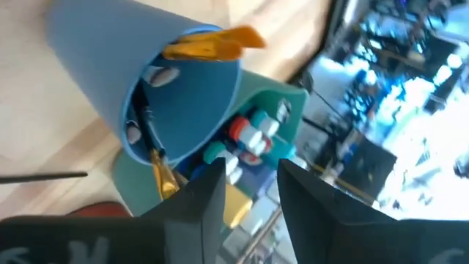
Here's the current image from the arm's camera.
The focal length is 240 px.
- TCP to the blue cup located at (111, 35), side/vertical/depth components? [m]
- Left: 0.071 meters / up: 0.060 meters / forward: 0.031 meters.
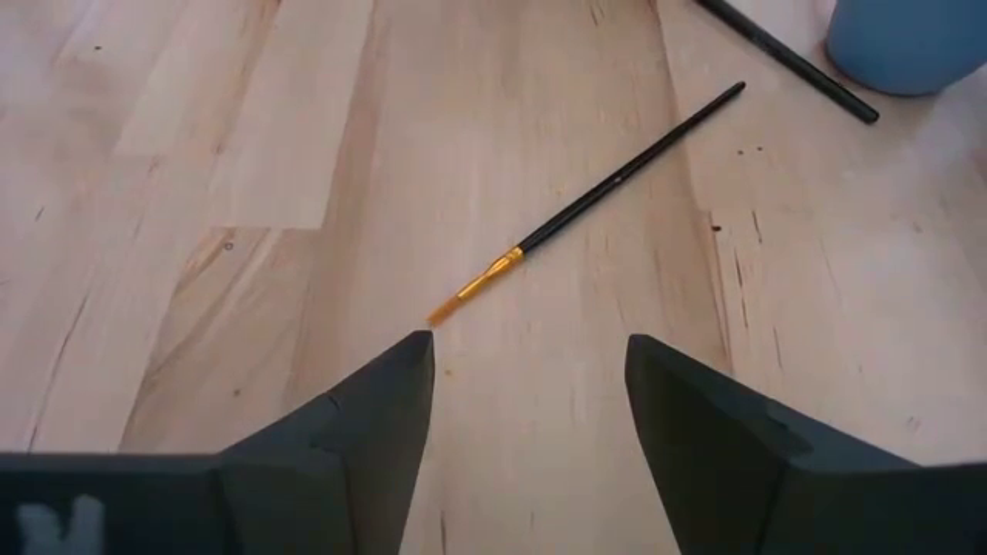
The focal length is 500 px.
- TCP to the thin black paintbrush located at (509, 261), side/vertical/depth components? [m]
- Left: 0.004 meters / up: 0.001 meters / forward: 0.069 meters.
